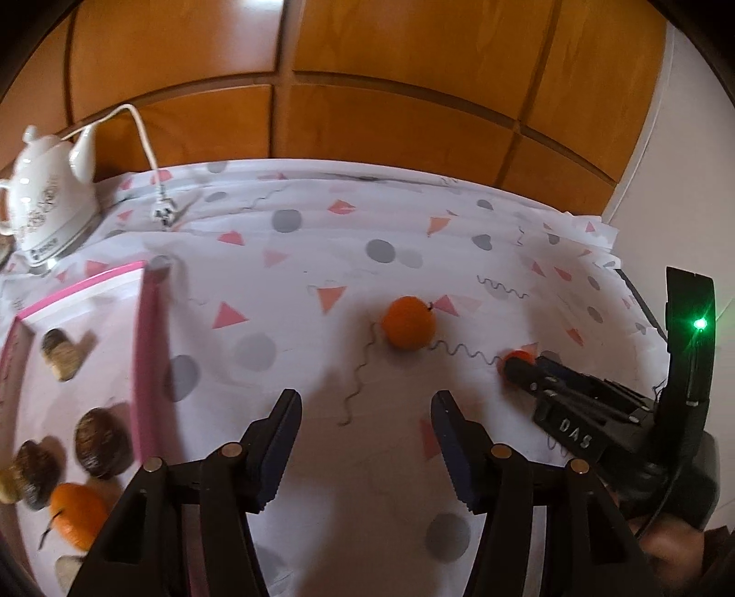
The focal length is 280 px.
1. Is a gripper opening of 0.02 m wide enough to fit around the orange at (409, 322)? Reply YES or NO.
NO.
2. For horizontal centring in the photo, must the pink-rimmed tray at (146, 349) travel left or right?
Right.
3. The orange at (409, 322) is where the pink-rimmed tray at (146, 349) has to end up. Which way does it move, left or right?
Right.
